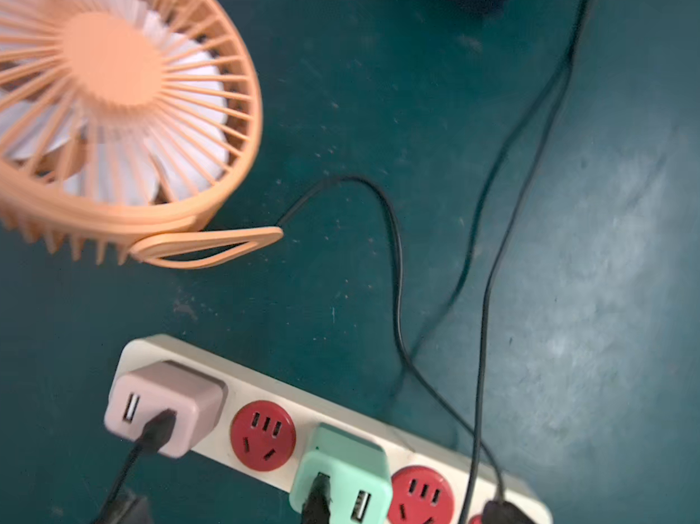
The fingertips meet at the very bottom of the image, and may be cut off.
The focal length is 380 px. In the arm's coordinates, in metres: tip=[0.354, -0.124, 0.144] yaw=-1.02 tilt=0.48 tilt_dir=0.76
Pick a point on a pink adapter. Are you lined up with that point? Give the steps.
Pink adapter: pixel (159, 403)
Going straight down, the gripper lands at: (341, 395)
Offset right in the picture ≈ -0.074 m
Offset up in the picture ≈ 0.013 m, after correcting for the viewing angle (in raw pixels, the point is below the landing spot)
Picture right, in the arm's axes = (cos(yaw), sin(yaw)) = (cos(-1.02), sin(-1.02)) = (0.523, -0.852)
Picture up, in the arm's axes = (-sin(yaw), cos(yaw)) = (0.852, 0.523)
Move = offset right × picture right + offset up × picture up = -0.074 × (0.523, -0.852) + 0.013 × (0.852, 0.523) = (-0.028, 0.070) m
New position = tip + move = (0.354, -0.124) + (-0.028, 0.070) = (0.326, -0.054) m
Distance to move = √((-0.028)² + 0.070²) = 0.075 m
Lined up (within 0.02 m)? 0.075 ≥ 0.02, so no
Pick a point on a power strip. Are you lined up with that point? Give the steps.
Power strip: pixel (263, 435)
Going straight down, the gripper lands at: (341, 395)
Offset right in the picture ≈ -0.040 m
Offset up in the picture ≈ -0.014 m
Picture right, in the arm's axes = (cos(yaw), sin(yaw)) = (cos(-1.02), sin(-1.02)) = (0.523, -0.852)
Picture up, in the arm's axes = (-sin(yaw), cos(yaw)) = (0.852, 0.523)
Move = offset right × picture right + offset up × picture up = -0.040 × (0.523, -0.852) + (-0.014) × (0.852, 0.523) = (-0.033, 0.027) m
New position = tip + move = (0.354, -0.124) + (-0.033, 0.027) = (0.321, -0.097) m
Distance to move = √((-0.033)² + 0.027²) = 0.043 m
Lined up (within 0.02 m)? 0.043 ≥ 0.02, so no
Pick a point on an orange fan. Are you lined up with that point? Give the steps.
Orange fan: pixel (111, 69)
Going straight down, the gripper lands at: (341, 395)
Offset right in the picture ≈ -0.084 m
Offset up in the picture ≈ 0.138 m
Picture right, in the arm's axes = (cos(yaw), sin(yaw)) = (cos(-1.02), sin(-1.02)) = (0.523, -0.852)
Picture up, in the arm's axes = (-sin(yaw), cos(yaw)) = (0.852, 0.523)
Move = offset right × picture right + offset up × picture up = -0.084 × (0.523, -0.852) + 0.138 × (0.852, 0.523) = (0.074, 0.144) m
New position = tip + move = (0.354, -0.124) + (0.074, 0.144) = (0.428, 0.020) m
Distance to move = √(0.074² + 0.144²) = 0.162 m
Lined up (within 0.02 m)? 0.162 ≥ 0.02, so no
